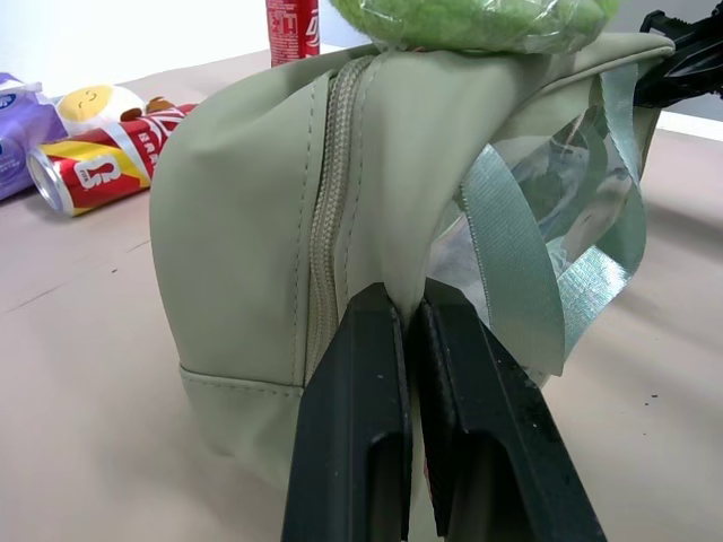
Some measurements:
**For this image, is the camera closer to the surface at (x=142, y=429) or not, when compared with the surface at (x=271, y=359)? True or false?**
false

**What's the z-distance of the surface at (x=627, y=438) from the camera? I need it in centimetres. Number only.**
19.6

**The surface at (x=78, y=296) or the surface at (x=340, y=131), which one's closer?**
surface at (x=340, y=131)

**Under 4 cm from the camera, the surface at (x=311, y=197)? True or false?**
false

